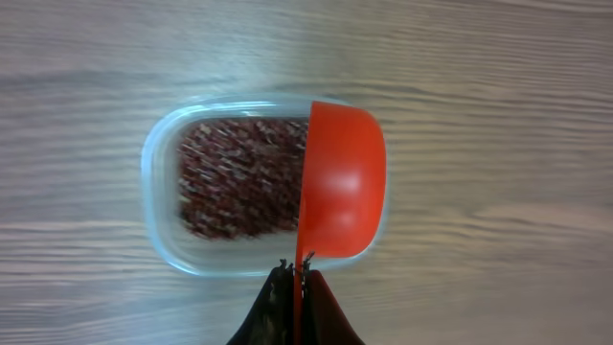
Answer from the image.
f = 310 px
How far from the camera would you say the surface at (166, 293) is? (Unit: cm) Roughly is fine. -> 27 cm
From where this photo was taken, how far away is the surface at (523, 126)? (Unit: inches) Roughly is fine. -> 13 in
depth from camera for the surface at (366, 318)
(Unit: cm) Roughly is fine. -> 32 cm
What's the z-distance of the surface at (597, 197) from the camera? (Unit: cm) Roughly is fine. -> 36 cm
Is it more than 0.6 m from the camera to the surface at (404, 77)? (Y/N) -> N
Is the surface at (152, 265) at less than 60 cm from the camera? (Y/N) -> Y
